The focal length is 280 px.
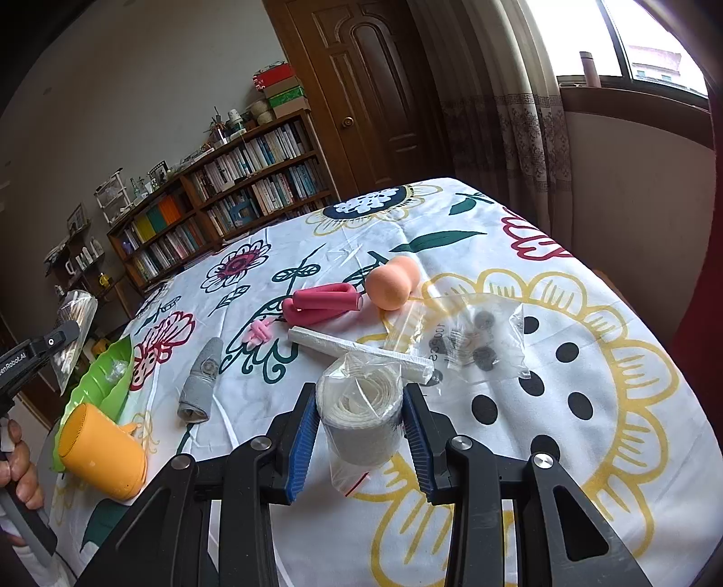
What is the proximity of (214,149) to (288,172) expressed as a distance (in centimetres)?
48.3

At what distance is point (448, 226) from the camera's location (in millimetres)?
325

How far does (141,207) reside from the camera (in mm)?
1314

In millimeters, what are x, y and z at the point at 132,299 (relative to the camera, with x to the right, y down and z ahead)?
(-1737, -138, 1551)

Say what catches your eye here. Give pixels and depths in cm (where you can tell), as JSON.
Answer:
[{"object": "orange makeup sponge", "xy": [390, 281], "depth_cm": 22.1}, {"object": "white paper-wrapped stick", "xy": [356, 347]}, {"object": "small pink clip", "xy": [257, 332], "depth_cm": 27.1}, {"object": "rolled grey cloth", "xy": [201, 379], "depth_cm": 22.1}, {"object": "pink foam curler", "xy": [323, 305], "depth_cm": 24.1}]

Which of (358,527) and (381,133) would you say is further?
(381,133)

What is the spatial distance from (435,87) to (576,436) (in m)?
1.929

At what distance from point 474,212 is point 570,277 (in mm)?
179

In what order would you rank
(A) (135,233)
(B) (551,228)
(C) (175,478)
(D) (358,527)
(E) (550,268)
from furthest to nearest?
1. (A) (135,233)
2. (B) (551,228)
3. (E) (550,268)
4. (D) (358,527)
5. (C) (175,478)

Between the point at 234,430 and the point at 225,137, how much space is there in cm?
168.2

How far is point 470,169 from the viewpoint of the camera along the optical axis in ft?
4.484

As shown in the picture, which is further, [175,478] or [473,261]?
[473,261]

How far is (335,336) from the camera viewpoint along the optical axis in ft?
0.780

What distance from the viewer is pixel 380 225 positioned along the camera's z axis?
1.260ft

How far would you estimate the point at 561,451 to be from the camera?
111mm

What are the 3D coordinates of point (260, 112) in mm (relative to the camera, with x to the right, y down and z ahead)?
(-590, -1183, 1195)

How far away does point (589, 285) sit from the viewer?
0.604 feet

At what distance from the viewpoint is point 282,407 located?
7.68 inches
